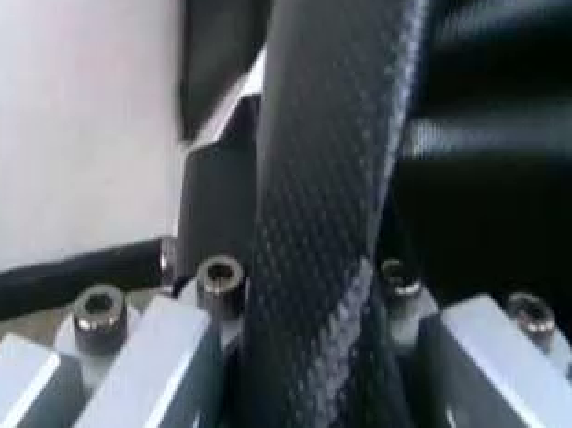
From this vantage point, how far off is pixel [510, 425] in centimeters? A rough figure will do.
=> 8
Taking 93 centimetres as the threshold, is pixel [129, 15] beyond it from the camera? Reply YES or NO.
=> NO.
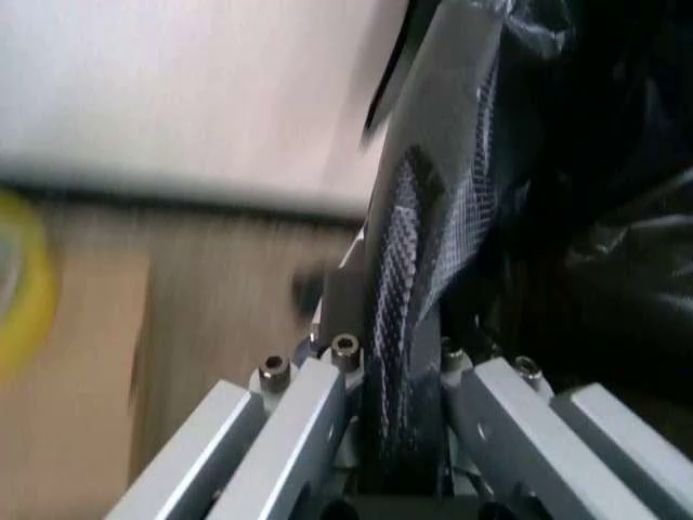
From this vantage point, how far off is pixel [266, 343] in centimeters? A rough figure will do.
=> 46
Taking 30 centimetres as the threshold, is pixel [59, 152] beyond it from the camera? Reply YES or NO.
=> YES.
